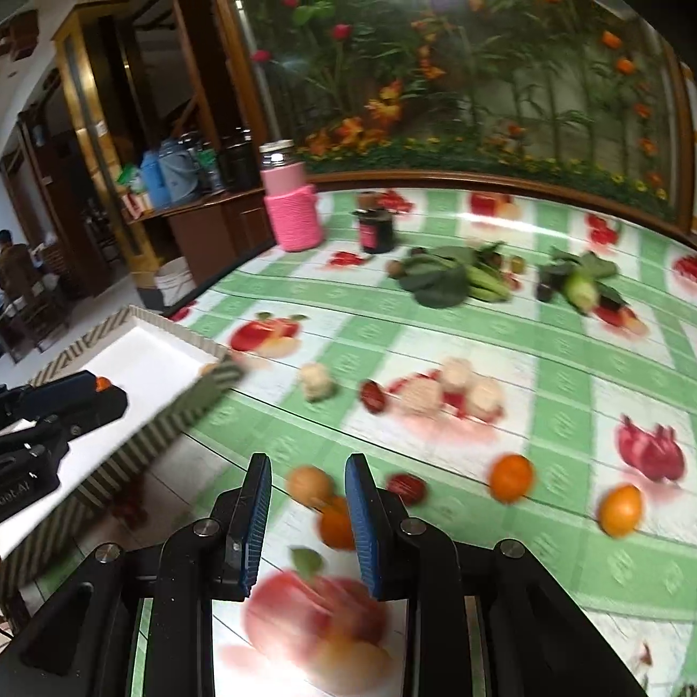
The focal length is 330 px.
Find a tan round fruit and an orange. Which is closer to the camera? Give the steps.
Tan round fruit: pixel (310, 485), depth ≈ 19.0 cm
Orange: pixel (512, 473), depth ≈ 16.0 cm
Depths: 16.0 < 19.0
Closer: orange
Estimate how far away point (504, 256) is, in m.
0.382
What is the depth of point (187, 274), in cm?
182.3
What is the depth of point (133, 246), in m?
1.964
